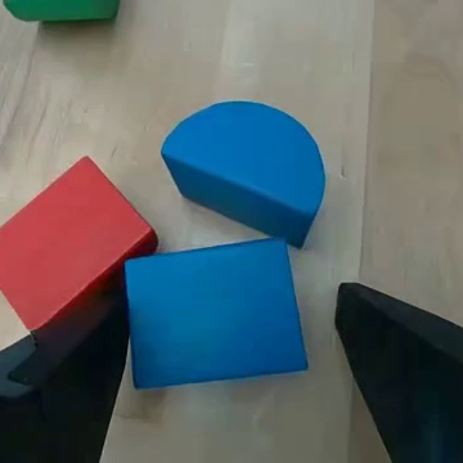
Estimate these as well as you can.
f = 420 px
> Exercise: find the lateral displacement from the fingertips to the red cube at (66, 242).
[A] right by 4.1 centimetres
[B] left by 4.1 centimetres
[B] left by 4.1 centimetres
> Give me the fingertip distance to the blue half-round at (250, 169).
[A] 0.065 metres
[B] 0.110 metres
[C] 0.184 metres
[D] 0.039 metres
[D] 0.039 metres
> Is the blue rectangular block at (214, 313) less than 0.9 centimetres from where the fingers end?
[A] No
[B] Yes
[A] No
